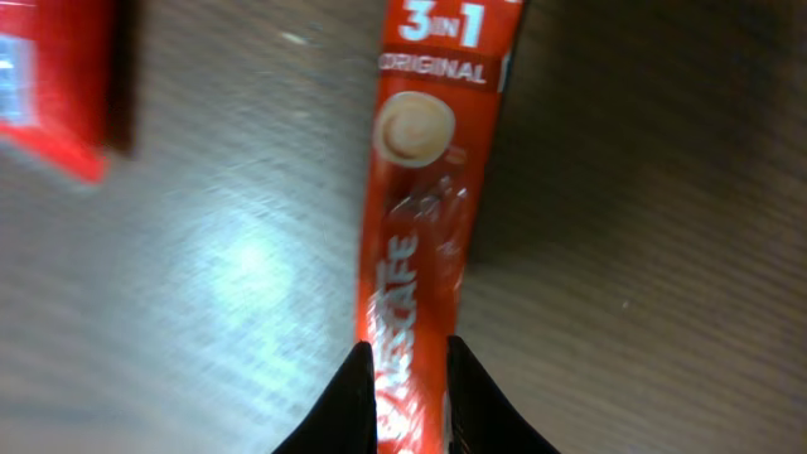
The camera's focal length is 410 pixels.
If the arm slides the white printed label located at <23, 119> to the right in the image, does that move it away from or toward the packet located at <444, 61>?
toward
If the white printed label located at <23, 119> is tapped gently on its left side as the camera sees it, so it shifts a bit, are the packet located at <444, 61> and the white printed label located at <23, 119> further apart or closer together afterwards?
closer together
